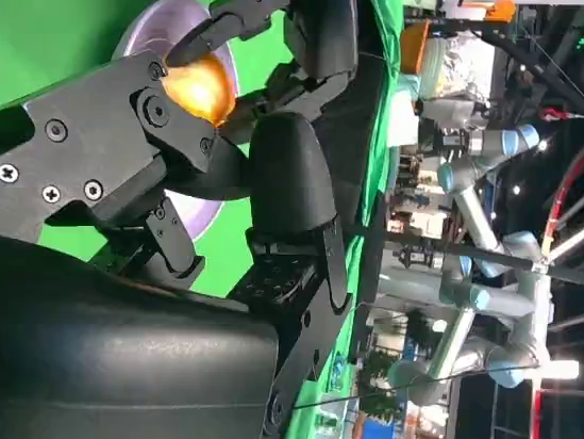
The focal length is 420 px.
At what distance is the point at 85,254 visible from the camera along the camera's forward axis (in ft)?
0.91

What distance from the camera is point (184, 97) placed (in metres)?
0.27

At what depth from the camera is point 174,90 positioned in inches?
10.57

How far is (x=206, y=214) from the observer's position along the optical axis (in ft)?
1.15
